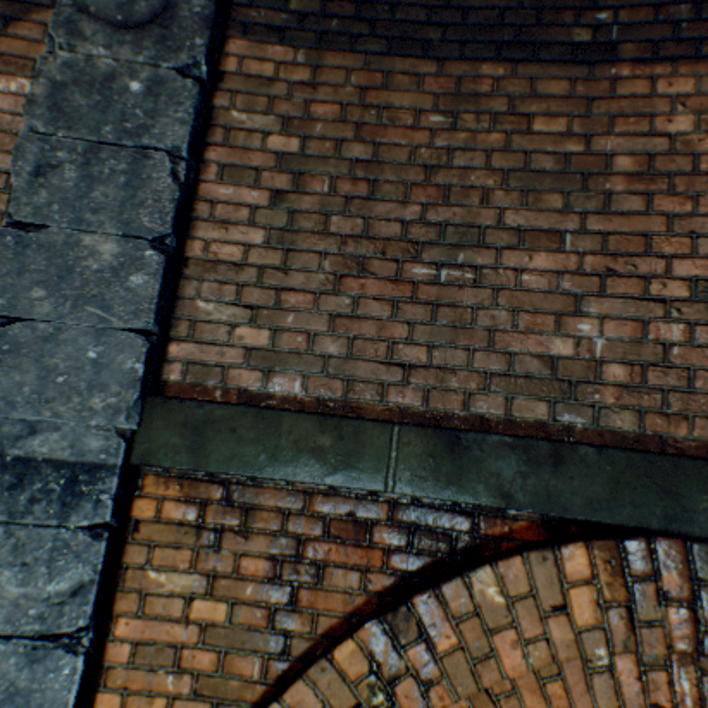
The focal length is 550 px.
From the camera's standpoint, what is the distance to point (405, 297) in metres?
2.41

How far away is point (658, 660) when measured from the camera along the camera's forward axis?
203 centimetres

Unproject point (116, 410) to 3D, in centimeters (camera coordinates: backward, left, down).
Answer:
(-231, 91, 21)

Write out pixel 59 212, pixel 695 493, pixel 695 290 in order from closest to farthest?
pixel 695 493 < pixel 695 290 < pixel 59 212

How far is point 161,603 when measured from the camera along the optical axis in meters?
2.43

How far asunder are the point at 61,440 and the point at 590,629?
6.87 ft

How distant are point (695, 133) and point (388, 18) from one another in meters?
1.52

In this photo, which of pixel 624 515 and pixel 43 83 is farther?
pixel 43 83

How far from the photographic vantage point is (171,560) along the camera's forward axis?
244 centimetres

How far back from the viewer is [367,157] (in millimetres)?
2496

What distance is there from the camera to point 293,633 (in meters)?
2.36

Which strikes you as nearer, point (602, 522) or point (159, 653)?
point (602, 522)

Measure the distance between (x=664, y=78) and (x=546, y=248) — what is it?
93 centimetres

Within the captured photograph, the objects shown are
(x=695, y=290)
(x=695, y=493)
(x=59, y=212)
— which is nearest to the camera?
(x=695, y=493)

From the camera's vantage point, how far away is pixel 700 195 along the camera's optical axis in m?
2.11

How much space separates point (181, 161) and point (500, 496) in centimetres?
193

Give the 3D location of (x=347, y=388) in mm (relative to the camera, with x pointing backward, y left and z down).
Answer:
(-2415, 16, 140)

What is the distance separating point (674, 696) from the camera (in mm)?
2011

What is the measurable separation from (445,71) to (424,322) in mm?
1214

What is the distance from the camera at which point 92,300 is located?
2.34 metres

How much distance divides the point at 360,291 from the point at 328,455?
71 cm

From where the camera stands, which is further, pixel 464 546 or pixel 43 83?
pixel 43 83

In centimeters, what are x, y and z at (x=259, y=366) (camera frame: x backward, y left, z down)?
(-248, 40, 4)
